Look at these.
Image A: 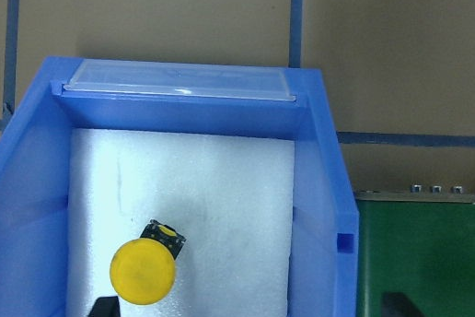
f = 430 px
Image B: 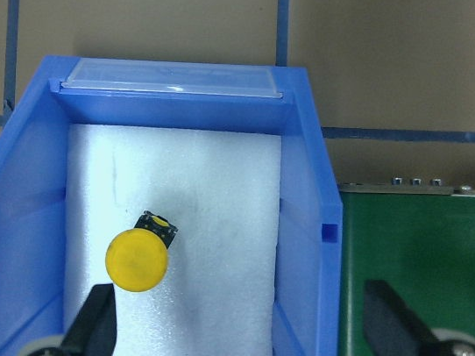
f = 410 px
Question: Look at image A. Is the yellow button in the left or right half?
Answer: left

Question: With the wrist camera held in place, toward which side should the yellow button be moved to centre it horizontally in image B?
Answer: right

